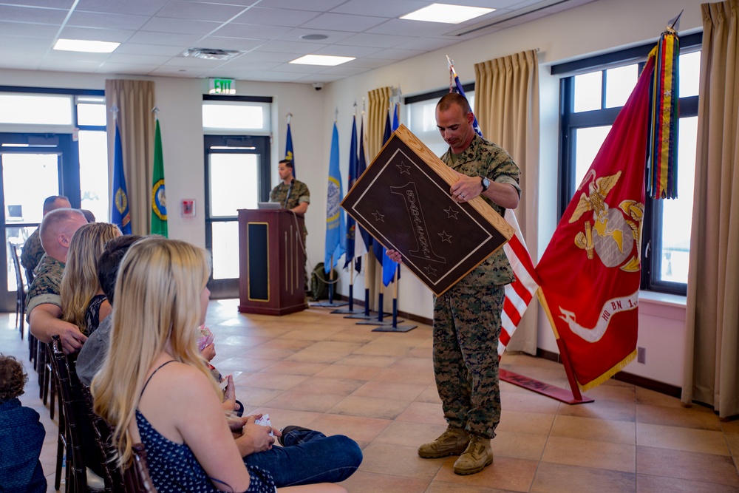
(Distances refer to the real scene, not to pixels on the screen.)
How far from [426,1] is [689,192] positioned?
230 centimetres

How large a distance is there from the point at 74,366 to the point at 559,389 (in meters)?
3.26

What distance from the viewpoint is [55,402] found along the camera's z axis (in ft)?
15.1

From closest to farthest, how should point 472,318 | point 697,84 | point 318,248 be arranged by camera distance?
point 472,318 → point 697,84 → point 318,248

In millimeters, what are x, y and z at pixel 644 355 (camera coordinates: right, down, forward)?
(1912, 760, 4668)

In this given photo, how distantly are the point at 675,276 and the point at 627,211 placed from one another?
0.99m

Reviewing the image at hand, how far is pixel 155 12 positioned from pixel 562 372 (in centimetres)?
417

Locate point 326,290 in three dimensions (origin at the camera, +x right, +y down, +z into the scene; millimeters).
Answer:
(-569, 574, 8844)

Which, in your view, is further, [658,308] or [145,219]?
[145,219]

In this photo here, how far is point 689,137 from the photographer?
4.56 metres

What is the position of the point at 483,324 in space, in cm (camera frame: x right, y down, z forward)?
(53, 36, 312)

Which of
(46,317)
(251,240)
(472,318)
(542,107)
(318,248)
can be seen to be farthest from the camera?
(318,248)

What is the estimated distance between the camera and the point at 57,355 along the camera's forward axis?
216cm

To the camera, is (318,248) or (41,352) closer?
(41,352)

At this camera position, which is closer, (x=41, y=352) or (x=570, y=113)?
(x=41, y=352)

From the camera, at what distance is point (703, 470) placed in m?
3.22

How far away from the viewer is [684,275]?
15.3 ft

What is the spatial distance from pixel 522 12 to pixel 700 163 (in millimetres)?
1900

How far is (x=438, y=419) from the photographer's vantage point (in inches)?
159

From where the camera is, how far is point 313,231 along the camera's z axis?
30.1 feet

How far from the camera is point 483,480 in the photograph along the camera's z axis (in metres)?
3.14

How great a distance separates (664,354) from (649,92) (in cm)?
175

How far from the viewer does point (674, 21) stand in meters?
3.73
